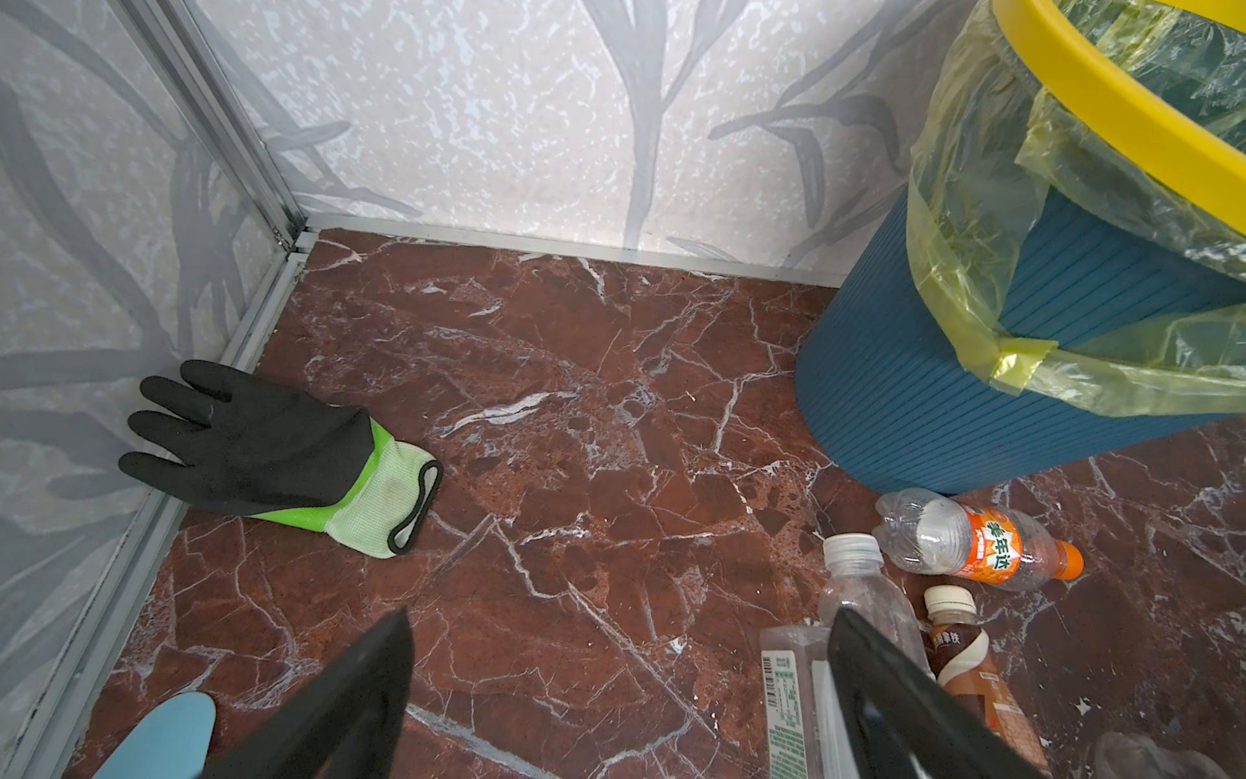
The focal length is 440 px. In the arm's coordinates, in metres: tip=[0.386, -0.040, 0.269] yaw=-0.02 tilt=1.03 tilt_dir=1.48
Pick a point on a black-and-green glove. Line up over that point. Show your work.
Black-and-green glove: at (296, 461)
Spot straight below the gripper: (570, 671)
Error right in the picture ≈ -0.220 m
Error up in the picture ≈ 0.131 m
Picture right, in the arm's axes = (cos(yaw), sin(yaw)) = (cos(-0.02), sin(-0.02)) = (1.000, -0.020)
Picture up, in the arm's axes = (-sin(yaw), cos(yaw)) = (0.020, 1.000)
Move = error right × picture right + error up × picture up = -0.220 × (1.000, -0.020) + 0.131 × (0.020, 1.000) = (-0.217, 0.135) m
Goal = tip + move = (0.386, -0.040) + (-0.217, 0.135) = (0.169, 0.095) m
Length of the move = √((-0.217)² + 0.135²) = 0.256 m
Lined up before moving (within 0.02 m)? 0.256 ≥ 0.02, so no
